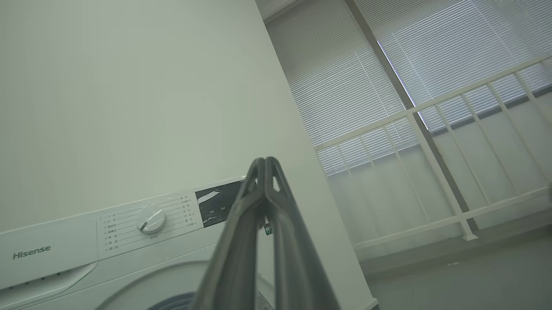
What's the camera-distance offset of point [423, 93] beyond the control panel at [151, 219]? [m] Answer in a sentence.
Relative to the control panel at [151, 219], point [423, 93] is further back by 1.16 meters.
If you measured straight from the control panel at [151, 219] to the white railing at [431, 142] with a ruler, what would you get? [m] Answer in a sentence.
A straight line from the control panel at [151, 219] to the white railing at [431, 142] would be 1.83 meters long.
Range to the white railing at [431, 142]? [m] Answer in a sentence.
Looking through the camera, the white railing at [431, 142] is about 1.55 meters away.
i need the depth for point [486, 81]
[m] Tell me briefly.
Looking through the camera, point [486, 81] is about 1.41 meters away.
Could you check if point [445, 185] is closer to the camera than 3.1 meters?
yes
